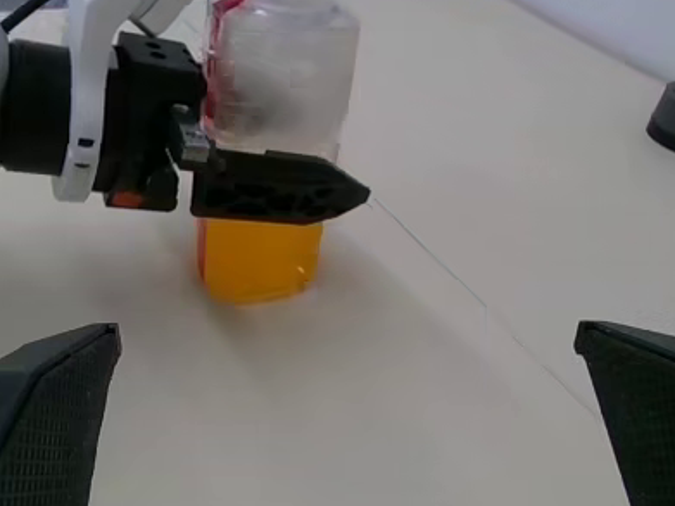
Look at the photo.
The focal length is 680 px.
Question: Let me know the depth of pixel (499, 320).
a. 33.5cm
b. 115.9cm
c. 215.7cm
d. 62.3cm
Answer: a. 33.5cm

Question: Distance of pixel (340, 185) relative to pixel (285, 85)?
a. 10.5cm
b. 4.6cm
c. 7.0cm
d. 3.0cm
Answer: b. 4.6cm

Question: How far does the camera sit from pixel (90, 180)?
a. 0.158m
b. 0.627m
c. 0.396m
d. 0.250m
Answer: d. 0.250m

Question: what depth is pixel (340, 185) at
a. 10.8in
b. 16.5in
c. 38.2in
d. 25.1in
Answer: a. 10.8in

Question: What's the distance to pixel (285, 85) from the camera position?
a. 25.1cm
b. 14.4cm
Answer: a. 25.1cm

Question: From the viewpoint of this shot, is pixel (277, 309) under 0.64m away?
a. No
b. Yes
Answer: b. Yes

